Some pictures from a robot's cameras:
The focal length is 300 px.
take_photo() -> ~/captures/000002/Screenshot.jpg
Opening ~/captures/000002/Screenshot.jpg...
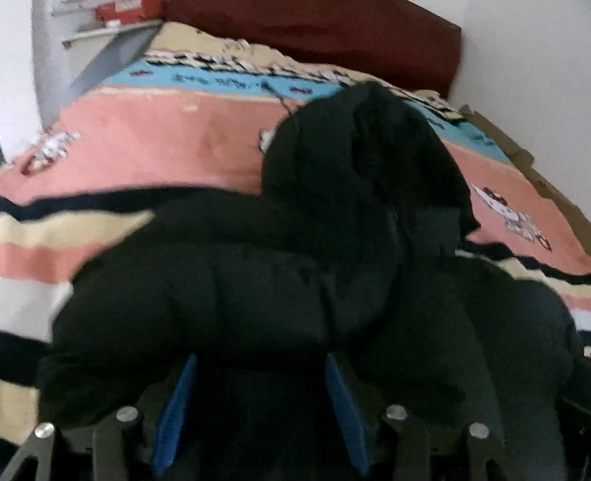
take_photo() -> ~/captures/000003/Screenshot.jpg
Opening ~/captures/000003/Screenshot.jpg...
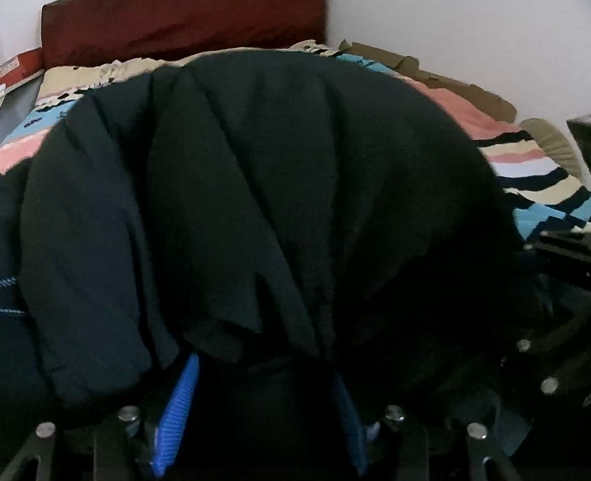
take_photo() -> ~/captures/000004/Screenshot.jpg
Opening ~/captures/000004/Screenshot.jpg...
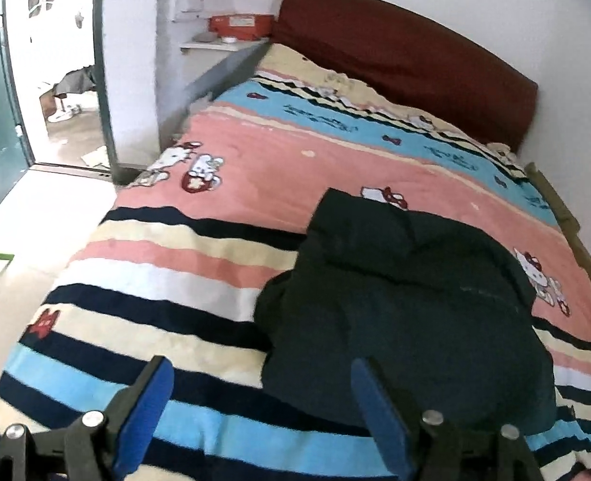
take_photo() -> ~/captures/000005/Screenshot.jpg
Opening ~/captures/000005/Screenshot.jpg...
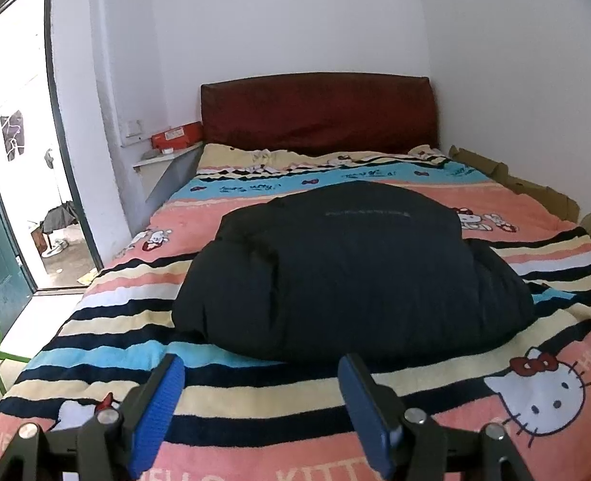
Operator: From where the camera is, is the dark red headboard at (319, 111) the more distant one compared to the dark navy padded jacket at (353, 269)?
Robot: yes
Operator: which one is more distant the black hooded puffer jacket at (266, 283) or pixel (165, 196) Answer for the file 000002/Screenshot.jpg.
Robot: Pixel (165, 196) lies farther out.
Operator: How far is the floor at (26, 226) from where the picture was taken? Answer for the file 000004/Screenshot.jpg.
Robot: Somewhere near 97.2 centimeters.
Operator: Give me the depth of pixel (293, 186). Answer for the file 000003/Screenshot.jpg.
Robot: Somewhere near 11.4 centimeters.
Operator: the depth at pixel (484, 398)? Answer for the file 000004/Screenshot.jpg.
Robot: Depth: 19.7 centimeters.
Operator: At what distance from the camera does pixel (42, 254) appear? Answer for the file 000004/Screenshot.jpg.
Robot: Estimated at 90.7 centimeters.
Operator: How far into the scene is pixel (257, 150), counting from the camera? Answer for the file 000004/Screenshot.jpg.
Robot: Around 69.8 centimeters.
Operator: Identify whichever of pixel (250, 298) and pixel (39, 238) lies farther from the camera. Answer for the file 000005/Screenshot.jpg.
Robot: Pixel (39, 238) is further away.
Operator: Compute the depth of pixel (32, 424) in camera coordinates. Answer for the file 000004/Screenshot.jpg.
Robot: It's roughly 18.4 centimeters from the lens.
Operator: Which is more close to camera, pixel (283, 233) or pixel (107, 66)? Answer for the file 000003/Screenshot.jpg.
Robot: Pixel (283, 233) is closer.
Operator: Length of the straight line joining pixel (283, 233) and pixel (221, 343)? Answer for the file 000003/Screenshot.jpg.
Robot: Around 4.8 centimeters, point to point.
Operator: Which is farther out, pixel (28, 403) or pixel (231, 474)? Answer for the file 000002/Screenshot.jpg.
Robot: Pixel (28, 403) is farther.
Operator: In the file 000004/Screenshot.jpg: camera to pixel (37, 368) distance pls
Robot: I'd say 24.1 centimeters.
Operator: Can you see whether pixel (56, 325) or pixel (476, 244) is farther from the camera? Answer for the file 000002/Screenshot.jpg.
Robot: My answer is pixel (476, 244).
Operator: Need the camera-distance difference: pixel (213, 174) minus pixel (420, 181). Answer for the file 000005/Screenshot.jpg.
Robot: By about 22.5 centimeters.
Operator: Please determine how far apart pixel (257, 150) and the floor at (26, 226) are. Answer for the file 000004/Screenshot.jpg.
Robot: Approximately 121.1 centimeters.
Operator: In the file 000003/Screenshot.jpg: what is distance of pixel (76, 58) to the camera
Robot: 89.6 centimeters from the camera.
